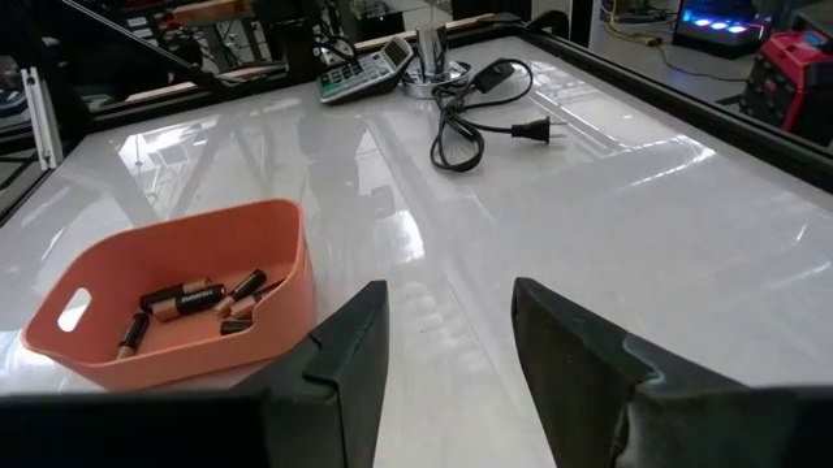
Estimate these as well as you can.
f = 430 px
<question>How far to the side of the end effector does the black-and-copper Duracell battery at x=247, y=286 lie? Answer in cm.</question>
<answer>left by 12.7 cm</answer>
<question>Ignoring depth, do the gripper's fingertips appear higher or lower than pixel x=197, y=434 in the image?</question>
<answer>higher</answer>
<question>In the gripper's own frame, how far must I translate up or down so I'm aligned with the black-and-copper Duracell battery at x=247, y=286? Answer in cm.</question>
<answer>down by 8.3 cm</answer>
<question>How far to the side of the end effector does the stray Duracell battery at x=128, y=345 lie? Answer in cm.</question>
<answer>left by 19.8 cm</answer>
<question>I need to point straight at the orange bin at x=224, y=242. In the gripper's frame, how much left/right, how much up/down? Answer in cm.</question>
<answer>left by 14.7 cm, down by 5.7 cm</answer>
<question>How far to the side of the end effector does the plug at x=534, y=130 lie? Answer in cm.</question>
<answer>right by 10.3 cm</answer>
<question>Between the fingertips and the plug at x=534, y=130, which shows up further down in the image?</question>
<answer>the fingertips</answer>
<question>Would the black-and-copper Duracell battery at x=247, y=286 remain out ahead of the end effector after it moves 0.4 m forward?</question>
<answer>no</answer>
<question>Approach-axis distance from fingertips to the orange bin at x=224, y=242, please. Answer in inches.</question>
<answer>7.3 in</answer>
